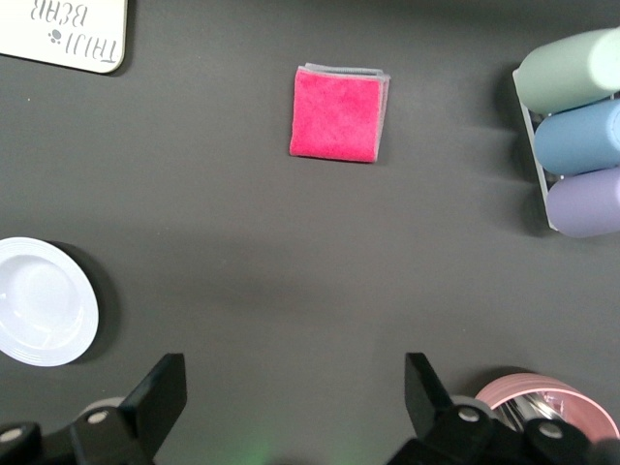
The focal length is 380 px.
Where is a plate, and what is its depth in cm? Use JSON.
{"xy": [48, 300], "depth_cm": 62.0}
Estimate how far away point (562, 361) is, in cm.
55.8
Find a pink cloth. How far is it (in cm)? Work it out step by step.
Pixel: (339, 107)
Endpoints: (335, 159), (343, 68)
Size in the image = √((343 − 335)² + (159 − 68)²) = 91 px
Actual size ≈ 12.0 cm
Distance from the camera = focal length × actual size ÷ size in the image = 380 × 12.0 ÷ 91 = 50.1 cm
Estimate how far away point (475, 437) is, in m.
0.096
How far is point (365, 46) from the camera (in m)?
0.495
